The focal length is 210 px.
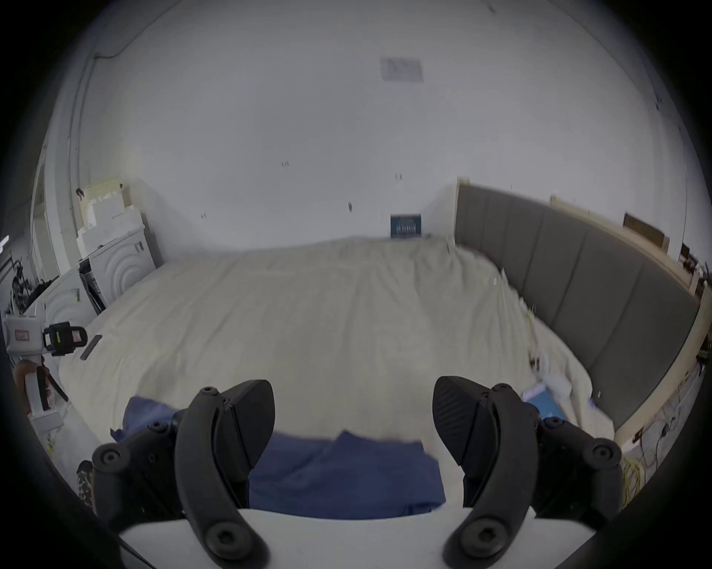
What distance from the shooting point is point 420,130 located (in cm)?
88.8

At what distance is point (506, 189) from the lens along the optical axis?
1000 mm

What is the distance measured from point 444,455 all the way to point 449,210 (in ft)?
3.873

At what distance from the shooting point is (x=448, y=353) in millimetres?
414

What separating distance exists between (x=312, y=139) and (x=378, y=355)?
3.552 ft

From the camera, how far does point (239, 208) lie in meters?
1.108

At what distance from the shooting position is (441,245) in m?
0.931

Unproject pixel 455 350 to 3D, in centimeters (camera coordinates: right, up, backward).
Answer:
(21.8, -14.3, -41.6)

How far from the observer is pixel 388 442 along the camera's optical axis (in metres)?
0.276

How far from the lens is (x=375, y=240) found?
43.49 inches

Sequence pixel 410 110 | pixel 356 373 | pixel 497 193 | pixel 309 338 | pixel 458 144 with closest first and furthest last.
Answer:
pixel 356 373
pixel 309 338
pixel 497 193
pixel 410 110
pixel 458 144

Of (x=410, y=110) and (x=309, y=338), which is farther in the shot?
(x=410, y=110)

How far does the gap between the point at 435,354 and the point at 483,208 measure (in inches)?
25.67

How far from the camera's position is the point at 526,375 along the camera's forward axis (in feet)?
1.048

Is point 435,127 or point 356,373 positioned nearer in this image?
point 356,373

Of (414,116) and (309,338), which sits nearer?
(309,338)

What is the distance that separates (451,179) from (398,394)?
3.709 ft

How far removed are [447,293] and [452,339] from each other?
18.3cm

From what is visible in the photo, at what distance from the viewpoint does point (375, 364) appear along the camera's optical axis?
418 millimetres

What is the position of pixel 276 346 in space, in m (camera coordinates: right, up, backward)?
(-0.192, -0.149, -0.471)

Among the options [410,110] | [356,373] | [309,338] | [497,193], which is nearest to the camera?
[356,373]

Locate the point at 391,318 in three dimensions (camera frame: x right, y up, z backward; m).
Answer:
(0.090, -0.085, -0.531)

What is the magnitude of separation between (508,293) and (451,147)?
875mm
